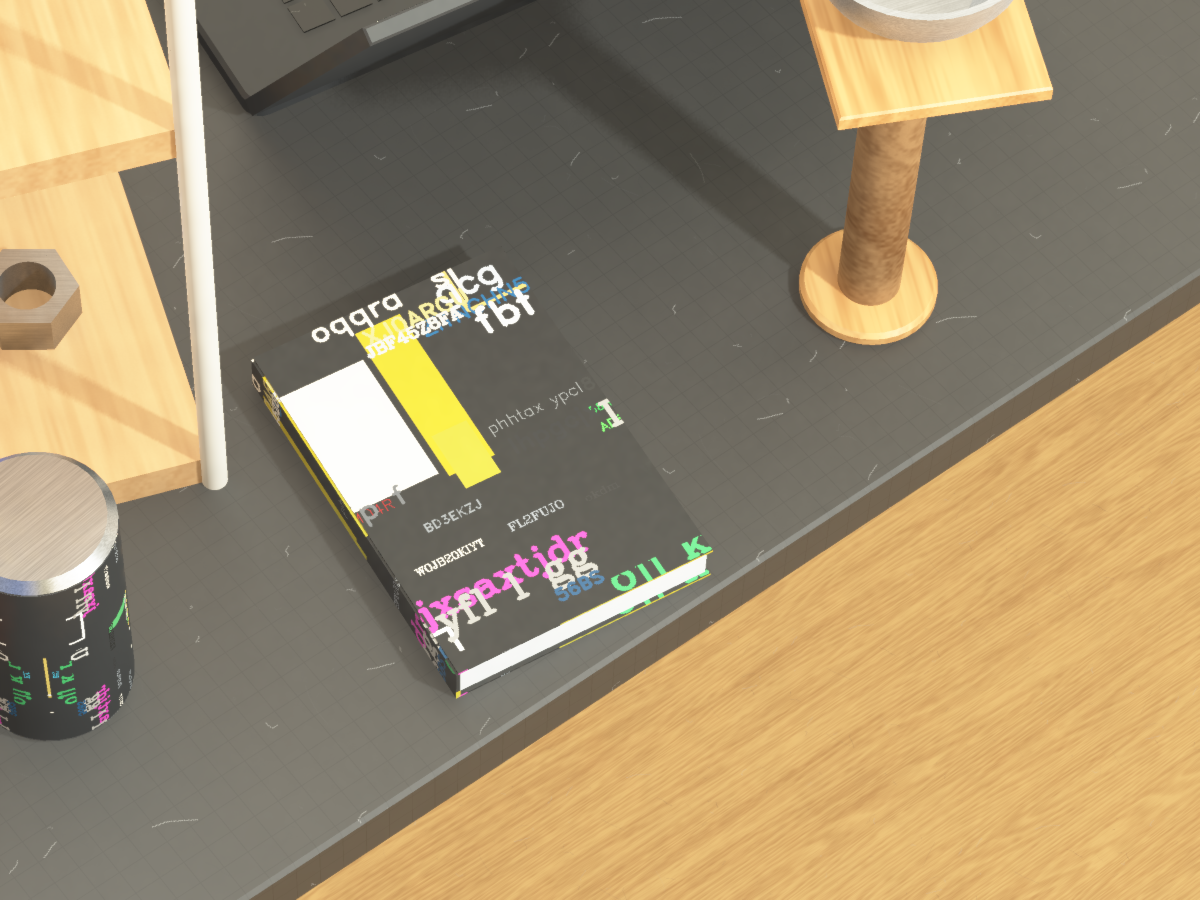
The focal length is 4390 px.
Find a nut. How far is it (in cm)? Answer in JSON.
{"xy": [43, 318], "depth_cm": 185.2}
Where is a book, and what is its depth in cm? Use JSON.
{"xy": [480, 470], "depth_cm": 184.0}
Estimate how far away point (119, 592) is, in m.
1.729
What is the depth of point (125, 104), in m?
1.655
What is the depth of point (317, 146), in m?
1.954
